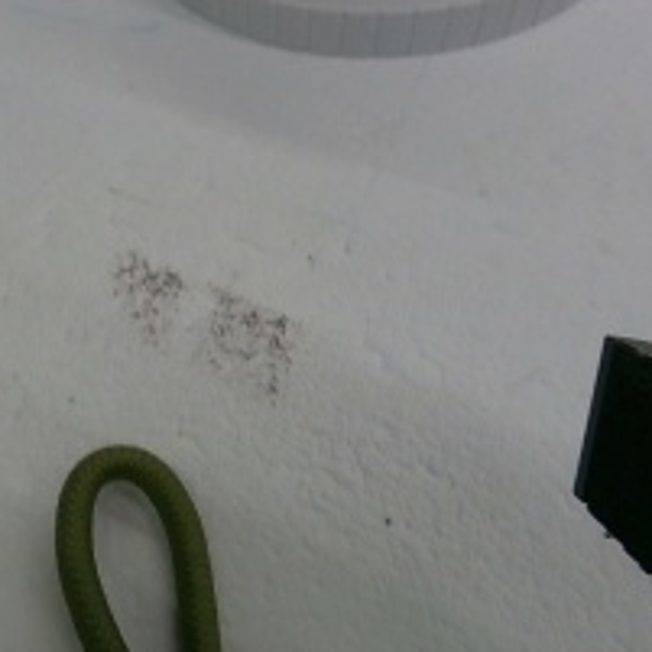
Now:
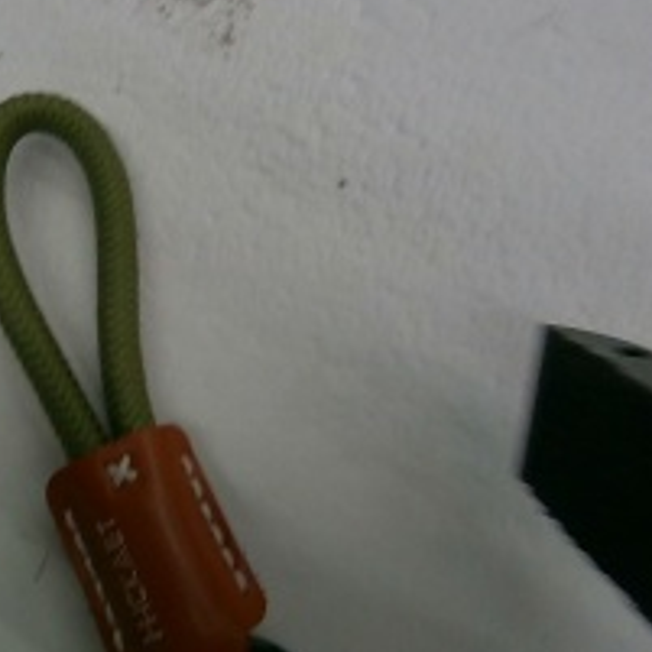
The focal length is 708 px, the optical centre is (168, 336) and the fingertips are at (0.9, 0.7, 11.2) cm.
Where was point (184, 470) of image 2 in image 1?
out of view
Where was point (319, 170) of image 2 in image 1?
[366, 509]
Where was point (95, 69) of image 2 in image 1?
[158, 414]
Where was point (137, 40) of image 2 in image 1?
[194, 389]
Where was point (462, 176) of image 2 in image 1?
[490, 514]
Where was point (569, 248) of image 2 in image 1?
[595, 581]
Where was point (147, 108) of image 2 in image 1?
[208, 451]
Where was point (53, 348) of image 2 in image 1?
out of view
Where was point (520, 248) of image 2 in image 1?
[552, 581]
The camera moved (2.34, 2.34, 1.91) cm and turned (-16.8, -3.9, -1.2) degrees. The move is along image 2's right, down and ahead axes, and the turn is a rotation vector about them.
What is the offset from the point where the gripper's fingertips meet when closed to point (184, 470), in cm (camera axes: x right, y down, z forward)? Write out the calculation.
Match in image 1: out of view, so can't triangulate
Depth by eye ≈ 10.9 cm
Right of the camera = (x - centre x) · depth / focal length = (184 - 168) · 10.9 / 708 = 0.2 cm
Down from the camera = (y - centre y) · depth / focal length = (470 - 336) · 10.9 / 708 = 2.1 cm
Offset = (right, down, depth) - fingertips = (0.2, 2.1, 10.9) - (0.9, 0.7, 11.2) = (-0.7, 1.4, -0.3) cm
Is that point where the fingertips would close? maybe
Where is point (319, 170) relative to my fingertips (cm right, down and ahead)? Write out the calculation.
Match in image 1: (366, 509)
Lens distortion: small
Corrected for the turn = (366, 509) rotated by (16.8, 3.9, 1.2) degrees = (411, 304)
Disparity in y = 304 - 170 = 134 px
Pixels from centre = 304 - 336 = -32 px
Depth = (focal length · move down - pixels from centre · move ahead) / disparity = (708 · 2.34 - (-32) · 1.91) / 134 = (1656.72 - (-61.12)) / 134 = 1717.84 / 134 = 12.8 cm
Right of the camera = (x - centre x) · depth / focal length = (319 - 168) · 12.8 / 708 = 2.7 cm
Down from the camera = (y - centre y) · depth / focal length = (170 - 336) · 12.8 / 708 = -3.0 cm
Offset = (right, down, depth) - fingertips = (2.7, -3.0, 12.8) - (0.9, 0.7, 11.2) = (1.8, -3.7, 1.6) cm
Is that point where the fingertips would close? no
